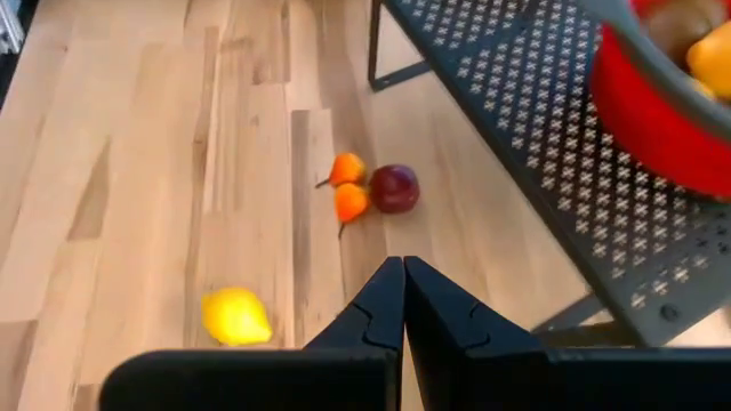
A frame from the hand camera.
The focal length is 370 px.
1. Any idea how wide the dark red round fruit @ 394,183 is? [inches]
1.7 inches
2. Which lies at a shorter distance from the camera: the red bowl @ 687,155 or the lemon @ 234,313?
the red bowl
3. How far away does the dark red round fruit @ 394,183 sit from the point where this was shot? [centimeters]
33.1 centimeters
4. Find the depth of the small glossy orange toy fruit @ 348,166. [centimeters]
35.4 centimeters
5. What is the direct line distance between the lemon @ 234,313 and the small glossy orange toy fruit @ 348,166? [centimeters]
16.3 centimeters
